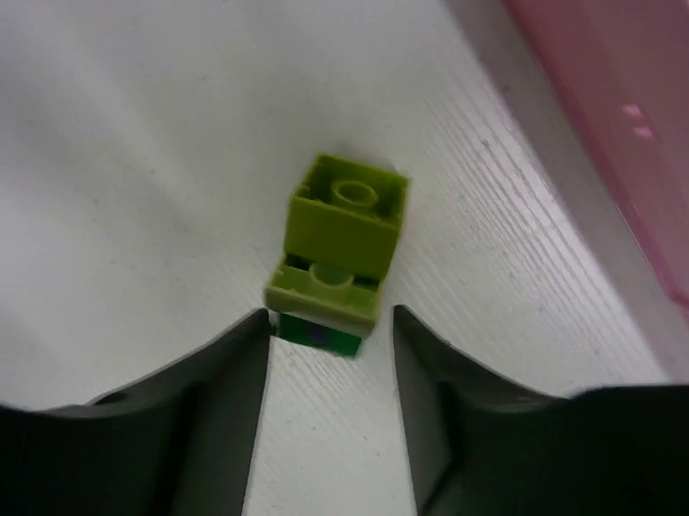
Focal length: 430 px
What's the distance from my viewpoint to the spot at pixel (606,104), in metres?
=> 0.141 m.
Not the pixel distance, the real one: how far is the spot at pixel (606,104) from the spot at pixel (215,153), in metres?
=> 0.140 m.
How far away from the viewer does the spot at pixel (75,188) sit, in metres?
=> 0.173 m.
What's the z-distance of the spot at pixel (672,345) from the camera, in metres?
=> 0.165 m.
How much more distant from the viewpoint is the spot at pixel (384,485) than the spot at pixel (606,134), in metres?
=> 0.051 m.
